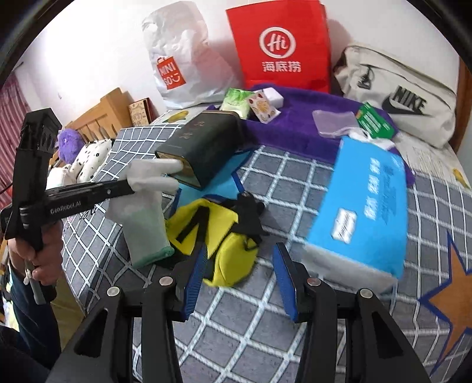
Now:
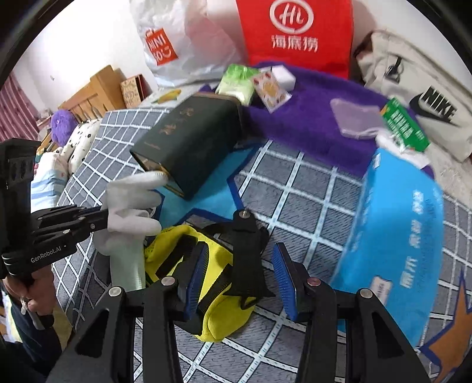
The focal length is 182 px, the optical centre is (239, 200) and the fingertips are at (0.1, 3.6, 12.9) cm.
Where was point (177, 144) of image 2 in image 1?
[194, 144]
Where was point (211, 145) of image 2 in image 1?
[219, 148]
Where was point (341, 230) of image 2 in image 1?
[321, 201]
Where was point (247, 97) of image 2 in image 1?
[244, 113]
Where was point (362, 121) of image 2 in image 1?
[337, 124]
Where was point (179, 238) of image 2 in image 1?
[196, 209]
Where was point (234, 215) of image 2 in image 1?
[237, 196]
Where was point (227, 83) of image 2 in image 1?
[228, 103]
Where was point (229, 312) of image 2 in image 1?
[236, 253]
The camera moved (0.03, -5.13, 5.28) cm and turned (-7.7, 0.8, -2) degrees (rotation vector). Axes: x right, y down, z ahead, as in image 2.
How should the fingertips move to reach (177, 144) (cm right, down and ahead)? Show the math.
In image 1: (194, 144)
Lens distortion: small
Without the rotation = (194, 144) rotated by (7.7, -0.8, 2) degrees = (191, 114)
Disparity in y = 114 - 144 = -30 px
Pixels from centre = 114 - 200 = -86 px
Depth = (focal length * move down - pixels from centre * move ahead) / disparity = (182 * (-5.13) - (-86) * 5.28) / (-30) = (-933.66 - (-454.08)) / (-30) = -479.58 / (-30) = 16.0 cm
Right of the camera ~ -5.9 cm
Down from the camera ~ -5.4 cm
Offset = (right, down, depth) - fingertips = (-5.9, -5.4, 16.0) - (0.1, 3.6, 12.9) = (-6.0, -9.0, 3.1) cm
Between the fingers? no
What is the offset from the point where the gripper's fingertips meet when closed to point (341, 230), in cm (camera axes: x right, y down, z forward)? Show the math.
In image 1: (321, 201)
Lens distortion: noticeable, but triangulation still works here
Without the rotation = (321, 201) rotated by (7.7, -0.8, 2) degrees = (319, 179)
Disparity in y = 179 - 230 = -51 px
Pixels from centre = 179 - 200 = -21 px
Depth = (focal length * move down - pixels from centre * move ahead) / disparity = (182 * (-5.13) - (-21) * 5.28) / (-51) = (-933.66 - (-110.88)) / (-51) = -822.78 / (-51) = 16.1 cm
Right of the camera ~ 10.3 cm
Down from the camera ~ 3.0 cm
Offset = (right, down, depth) - fingertips = (10.3, 3.0, 16.1) - (0.1, 3.6, 12.9) = (10.2, -0.6, 3.2) cm
Between the fingers? no
